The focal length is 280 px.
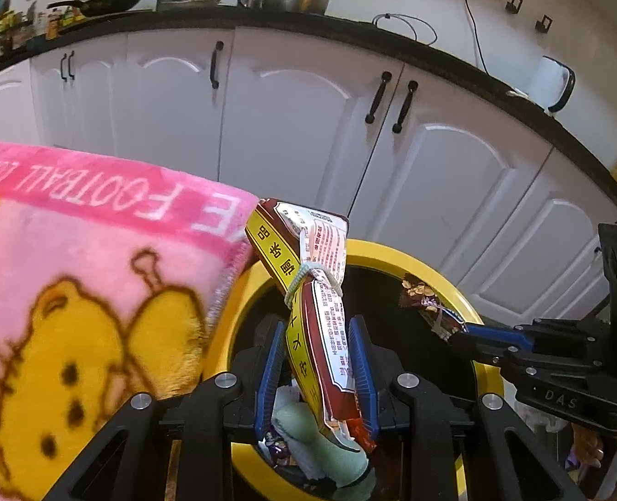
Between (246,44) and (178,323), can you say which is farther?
(246,44)

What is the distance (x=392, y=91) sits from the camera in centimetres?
50.8

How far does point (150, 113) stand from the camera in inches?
27.29

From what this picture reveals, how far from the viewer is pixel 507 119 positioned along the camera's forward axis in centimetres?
44.9

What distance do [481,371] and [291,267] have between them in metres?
0.228

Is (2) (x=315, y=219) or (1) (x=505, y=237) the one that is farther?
(1) (x=505, y=237)

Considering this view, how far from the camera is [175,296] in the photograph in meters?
0.156

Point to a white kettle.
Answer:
(551, 84)

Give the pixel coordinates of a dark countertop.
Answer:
(488, 73)

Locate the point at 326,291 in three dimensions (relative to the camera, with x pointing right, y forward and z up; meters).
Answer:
(0.008, 0.116, -0.017)

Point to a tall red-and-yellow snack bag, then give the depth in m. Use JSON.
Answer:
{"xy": [313, 317], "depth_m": 0.106}

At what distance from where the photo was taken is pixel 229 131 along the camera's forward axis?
26.66 inches

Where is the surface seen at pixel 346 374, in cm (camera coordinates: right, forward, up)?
(1.4, 9.4, -4.5)

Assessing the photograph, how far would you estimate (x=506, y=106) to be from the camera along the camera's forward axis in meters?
0.424

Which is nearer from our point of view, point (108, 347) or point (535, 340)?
point (108, 347)

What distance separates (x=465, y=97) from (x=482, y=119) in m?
0.060

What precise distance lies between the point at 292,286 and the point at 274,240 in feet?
0.080

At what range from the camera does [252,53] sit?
1.719ft

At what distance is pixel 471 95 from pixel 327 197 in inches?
17.46

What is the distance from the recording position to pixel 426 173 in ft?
1.980
